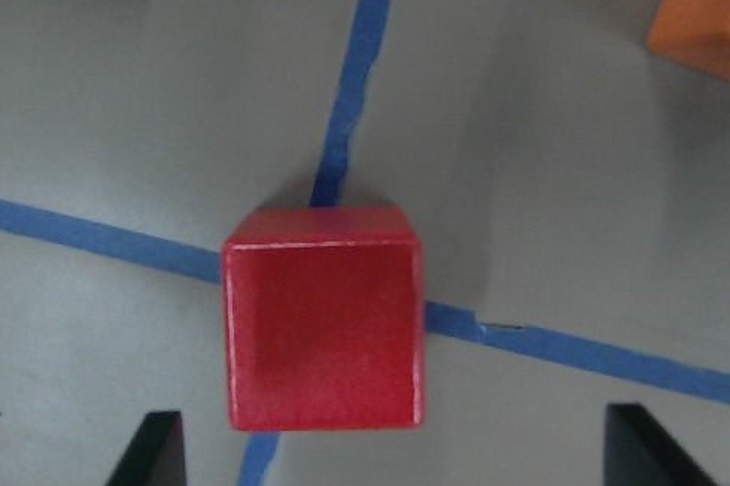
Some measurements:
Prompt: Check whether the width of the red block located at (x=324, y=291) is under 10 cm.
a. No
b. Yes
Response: b

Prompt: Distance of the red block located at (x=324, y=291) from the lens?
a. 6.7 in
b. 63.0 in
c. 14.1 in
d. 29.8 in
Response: a

